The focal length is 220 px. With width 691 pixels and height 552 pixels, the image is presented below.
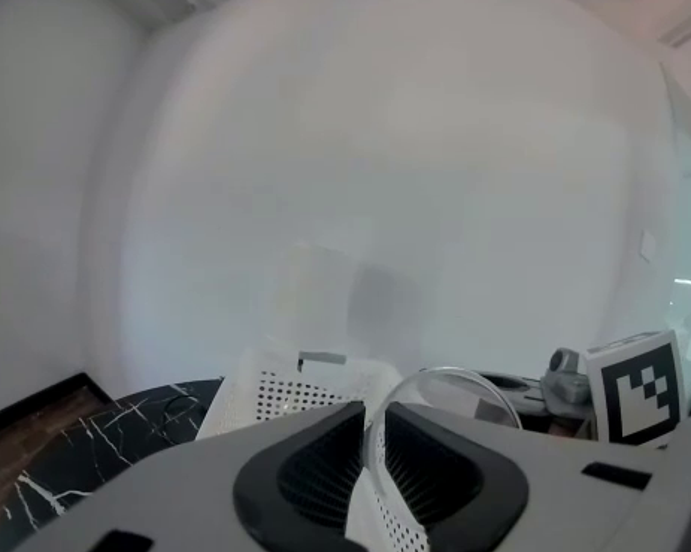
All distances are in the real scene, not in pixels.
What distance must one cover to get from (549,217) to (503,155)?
0.20 m

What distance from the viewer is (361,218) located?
20.94 inches

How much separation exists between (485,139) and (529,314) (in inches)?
18.52

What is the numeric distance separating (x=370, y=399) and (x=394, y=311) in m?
0.23

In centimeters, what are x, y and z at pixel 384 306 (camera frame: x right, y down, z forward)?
(9.5, 7.5, 54.2)

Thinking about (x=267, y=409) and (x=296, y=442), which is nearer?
(x=296, y=442)

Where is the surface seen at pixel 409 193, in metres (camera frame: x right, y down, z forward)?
(0.149, -0.199, 0.506)

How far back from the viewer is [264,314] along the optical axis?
598 millimetres

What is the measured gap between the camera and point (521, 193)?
45.3cm

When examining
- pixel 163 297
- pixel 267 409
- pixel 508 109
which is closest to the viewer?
pixel 267 409

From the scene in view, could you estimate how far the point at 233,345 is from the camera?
626 mm

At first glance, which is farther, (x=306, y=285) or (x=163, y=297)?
(x=163, y=297)

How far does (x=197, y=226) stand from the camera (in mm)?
615

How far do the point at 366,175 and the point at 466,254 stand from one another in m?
0.31

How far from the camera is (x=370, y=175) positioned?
519 mm

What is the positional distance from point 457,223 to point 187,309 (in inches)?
32.23

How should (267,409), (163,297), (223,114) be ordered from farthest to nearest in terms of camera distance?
(163,297)
(223,114)
(267,409)

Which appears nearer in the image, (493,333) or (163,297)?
(493,333)

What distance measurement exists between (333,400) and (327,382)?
0.04 meters

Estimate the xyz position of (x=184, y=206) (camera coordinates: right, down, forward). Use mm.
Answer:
(-498, -216, 620)

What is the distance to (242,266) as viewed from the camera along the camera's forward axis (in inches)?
23.56

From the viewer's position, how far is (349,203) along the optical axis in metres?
0.53

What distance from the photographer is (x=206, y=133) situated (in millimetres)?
587
